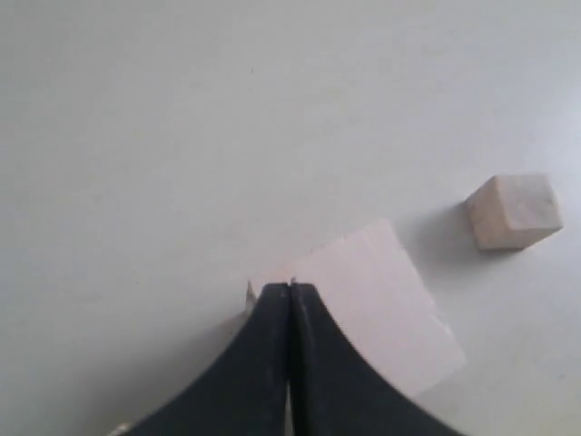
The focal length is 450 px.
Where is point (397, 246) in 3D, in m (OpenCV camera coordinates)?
(0.055, 0.025, 0.226)

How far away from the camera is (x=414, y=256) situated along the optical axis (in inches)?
12.34

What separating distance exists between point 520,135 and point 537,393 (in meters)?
0.192

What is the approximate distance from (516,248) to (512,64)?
0.169 meters

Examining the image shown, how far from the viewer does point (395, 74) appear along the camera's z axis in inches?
14.69

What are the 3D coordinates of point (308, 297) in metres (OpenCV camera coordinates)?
(0.005, 0.024, 0.106)

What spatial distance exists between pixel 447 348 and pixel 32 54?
345 millimetres

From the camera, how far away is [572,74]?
0.394 metres

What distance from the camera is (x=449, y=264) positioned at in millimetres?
314

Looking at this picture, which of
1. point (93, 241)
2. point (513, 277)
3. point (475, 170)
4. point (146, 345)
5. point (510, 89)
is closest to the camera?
point (146, 345)

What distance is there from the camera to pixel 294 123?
343 millimetres

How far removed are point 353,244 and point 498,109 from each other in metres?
0.225

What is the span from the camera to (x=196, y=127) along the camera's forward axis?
331 millimetres

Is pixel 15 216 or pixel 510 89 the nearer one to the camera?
pixel 15 216

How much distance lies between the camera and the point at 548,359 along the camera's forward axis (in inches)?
11.66

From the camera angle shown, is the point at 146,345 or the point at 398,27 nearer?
the point at 146,345

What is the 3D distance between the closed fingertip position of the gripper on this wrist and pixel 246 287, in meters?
0.175

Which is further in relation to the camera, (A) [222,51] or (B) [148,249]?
(A) [222,51]

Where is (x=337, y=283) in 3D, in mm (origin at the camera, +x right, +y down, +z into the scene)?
(23, 41, 215)

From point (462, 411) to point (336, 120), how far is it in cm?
21.6

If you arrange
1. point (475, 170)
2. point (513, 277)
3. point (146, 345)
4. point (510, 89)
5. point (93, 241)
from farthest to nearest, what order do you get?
point (510, 89) → point (475, 170) → point (513, 277) → point (93, 241) → point (146, 345)

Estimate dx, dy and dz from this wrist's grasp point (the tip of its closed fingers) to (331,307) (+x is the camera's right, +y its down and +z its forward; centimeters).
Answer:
(1.9, 2.0, 9.1)

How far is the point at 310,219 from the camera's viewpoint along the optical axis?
31.5 centimetres

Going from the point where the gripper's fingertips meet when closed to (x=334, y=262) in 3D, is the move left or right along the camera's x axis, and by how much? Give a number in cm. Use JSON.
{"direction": "right", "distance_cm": 2.1}

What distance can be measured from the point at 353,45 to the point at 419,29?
0.065 metres

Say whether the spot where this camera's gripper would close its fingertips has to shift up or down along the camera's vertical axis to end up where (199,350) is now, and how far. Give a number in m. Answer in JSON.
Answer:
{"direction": "down", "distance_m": 0.061}

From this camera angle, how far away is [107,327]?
0.892 feet
